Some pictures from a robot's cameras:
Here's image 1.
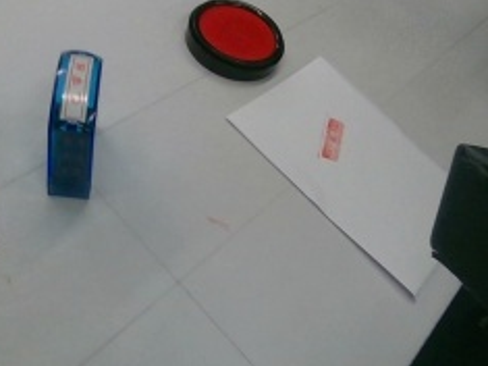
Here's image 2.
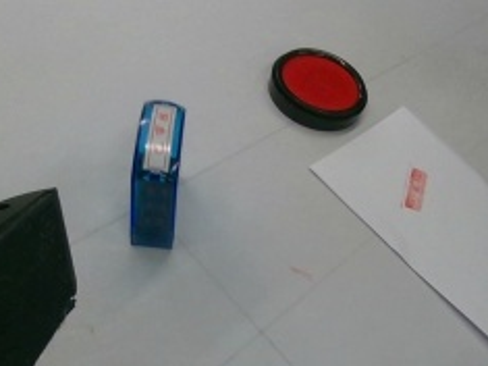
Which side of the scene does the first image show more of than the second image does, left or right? Right.
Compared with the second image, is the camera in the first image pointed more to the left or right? Right.
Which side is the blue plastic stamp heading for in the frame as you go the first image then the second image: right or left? Right.
